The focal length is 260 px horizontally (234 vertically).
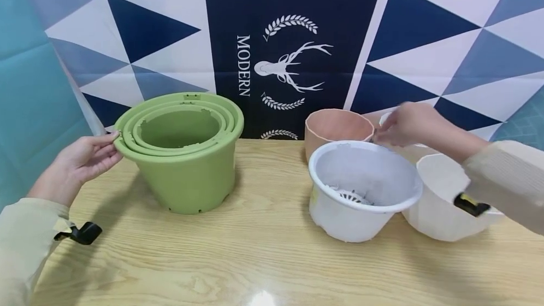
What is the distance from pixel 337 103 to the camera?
62.4 cm

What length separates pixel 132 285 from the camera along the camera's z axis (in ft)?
1.338

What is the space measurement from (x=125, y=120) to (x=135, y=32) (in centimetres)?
21.0

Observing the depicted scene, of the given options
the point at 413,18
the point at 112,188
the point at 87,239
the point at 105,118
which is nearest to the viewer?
the point at 87,239

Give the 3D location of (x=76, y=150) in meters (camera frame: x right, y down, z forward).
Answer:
(-0.287, -0.003, 0.345)

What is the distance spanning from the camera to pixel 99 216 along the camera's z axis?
1.624 feet

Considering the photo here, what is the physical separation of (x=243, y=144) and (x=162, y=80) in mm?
280

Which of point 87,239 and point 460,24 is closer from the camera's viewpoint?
point 87,239

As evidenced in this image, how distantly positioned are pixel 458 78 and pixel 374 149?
24.8 centimetres

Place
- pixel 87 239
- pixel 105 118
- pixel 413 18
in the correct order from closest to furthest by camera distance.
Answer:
pixel 87 239, pixel 413 18, pixel 105 118

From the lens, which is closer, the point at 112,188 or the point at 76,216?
the point at 76,216

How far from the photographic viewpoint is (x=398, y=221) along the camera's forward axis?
21.01 inches

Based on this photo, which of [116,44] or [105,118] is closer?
[116,44]

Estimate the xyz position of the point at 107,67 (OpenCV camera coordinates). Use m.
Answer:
(-0.377, -0.217, 0.538)

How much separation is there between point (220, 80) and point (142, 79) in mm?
186

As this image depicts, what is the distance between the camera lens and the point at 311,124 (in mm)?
646

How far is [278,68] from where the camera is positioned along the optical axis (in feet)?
1.834

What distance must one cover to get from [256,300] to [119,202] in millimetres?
353

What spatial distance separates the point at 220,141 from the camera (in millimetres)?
412

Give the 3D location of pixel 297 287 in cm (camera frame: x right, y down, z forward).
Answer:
(3.8, 23.0, 42.2)

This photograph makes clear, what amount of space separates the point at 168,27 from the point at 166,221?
0.430m

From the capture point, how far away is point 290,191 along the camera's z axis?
0.578 m

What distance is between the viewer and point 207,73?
23.07 inches
